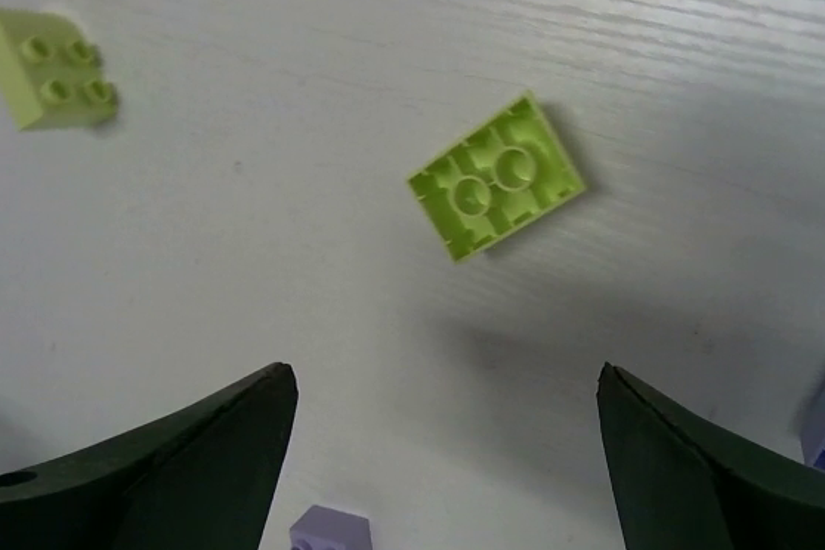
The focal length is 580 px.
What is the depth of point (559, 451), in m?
0.217
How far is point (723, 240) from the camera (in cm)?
17.0
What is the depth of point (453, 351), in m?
0.220
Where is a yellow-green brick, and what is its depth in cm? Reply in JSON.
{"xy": [53, 87], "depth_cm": 22.3}
